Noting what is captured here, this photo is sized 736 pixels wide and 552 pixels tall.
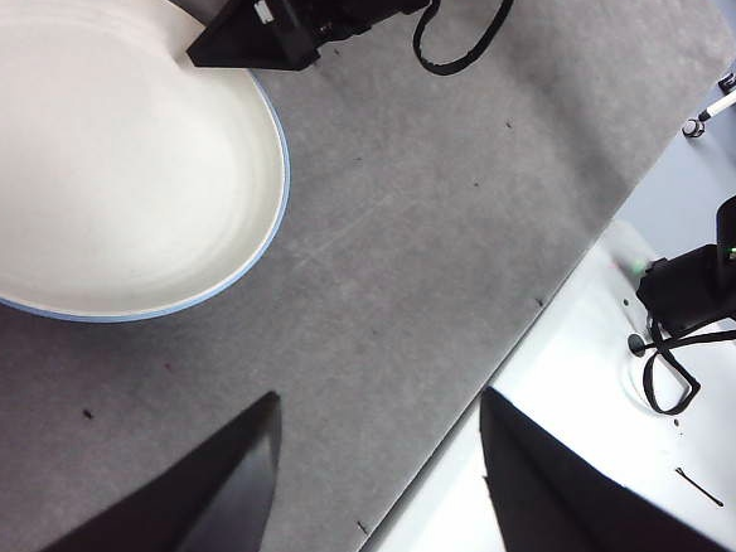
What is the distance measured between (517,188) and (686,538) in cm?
43.2

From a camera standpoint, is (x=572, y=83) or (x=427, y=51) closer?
(x=427, y=51)

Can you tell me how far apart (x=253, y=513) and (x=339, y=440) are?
242mm

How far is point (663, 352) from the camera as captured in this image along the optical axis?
49.2cm

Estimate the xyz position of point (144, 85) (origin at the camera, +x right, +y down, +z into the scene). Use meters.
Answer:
(-0.126, -0.108, 0.327)

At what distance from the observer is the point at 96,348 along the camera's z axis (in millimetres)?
293

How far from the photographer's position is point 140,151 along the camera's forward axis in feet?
1.037

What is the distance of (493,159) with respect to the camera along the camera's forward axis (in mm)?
476

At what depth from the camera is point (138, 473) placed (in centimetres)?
28.5

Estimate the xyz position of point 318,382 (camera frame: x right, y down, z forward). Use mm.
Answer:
(-30, 64, 344)

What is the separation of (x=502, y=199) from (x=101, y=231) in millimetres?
302

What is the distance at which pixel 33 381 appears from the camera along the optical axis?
27.6 centimetres

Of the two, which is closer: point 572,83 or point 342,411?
point 342,411

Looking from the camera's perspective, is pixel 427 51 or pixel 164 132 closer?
pixel 164 132

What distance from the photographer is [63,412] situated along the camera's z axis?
0.913 feet

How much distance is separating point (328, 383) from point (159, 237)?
12.8cm

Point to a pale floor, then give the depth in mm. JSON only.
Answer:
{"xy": [574, 396], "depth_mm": 434}

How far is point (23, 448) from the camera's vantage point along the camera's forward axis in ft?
0.876
